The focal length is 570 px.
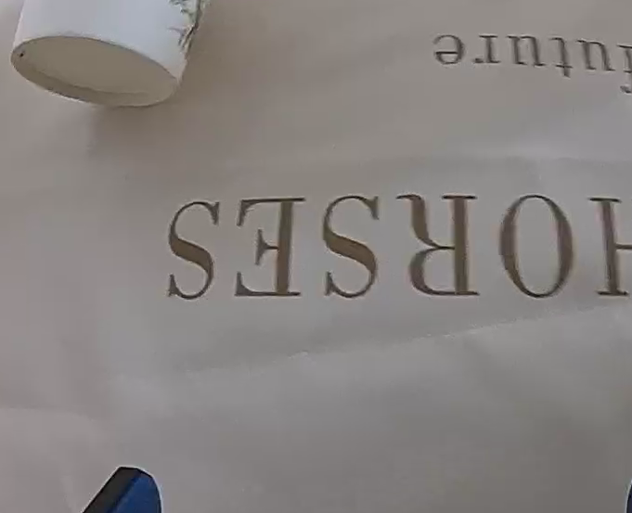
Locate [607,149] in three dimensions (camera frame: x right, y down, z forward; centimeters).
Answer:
(8.2, -3.2, 14.6)

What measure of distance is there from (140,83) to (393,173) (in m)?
0.079

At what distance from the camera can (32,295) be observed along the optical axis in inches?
6.57

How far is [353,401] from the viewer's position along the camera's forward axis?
141mm

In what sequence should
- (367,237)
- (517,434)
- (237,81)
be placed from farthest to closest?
(237,81) > (367,237) > (517,434)

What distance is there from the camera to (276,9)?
179 millimetres

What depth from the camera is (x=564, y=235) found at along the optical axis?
14.2 cm

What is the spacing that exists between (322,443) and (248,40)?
4.98 inches

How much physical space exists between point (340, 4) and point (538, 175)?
8.6 centimetres

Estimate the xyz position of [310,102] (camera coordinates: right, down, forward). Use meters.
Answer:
(-0.002, -0.046, 0.166)

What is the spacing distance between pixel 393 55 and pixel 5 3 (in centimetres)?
18.0

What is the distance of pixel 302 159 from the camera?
6.35 inches

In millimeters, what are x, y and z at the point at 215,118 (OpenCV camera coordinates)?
(-31, -43, 171)

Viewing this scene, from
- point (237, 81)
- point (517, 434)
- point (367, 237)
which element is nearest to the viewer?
point (517, 434)

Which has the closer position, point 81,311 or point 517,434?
point 517,434

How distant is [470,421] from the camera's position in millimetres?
134

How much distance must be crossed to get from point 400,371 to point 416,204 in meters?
0.045

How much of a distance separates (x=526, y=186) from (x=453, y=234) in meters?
0.025

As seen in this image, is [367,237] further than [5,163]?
No

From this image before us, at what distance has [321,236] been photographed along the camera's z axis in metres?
0.154

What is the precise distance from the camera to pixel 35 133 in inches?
7.27

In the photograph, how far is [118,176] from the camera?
17.2 cm

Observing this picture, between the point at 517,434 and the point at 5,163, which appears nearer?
the point at 517,434
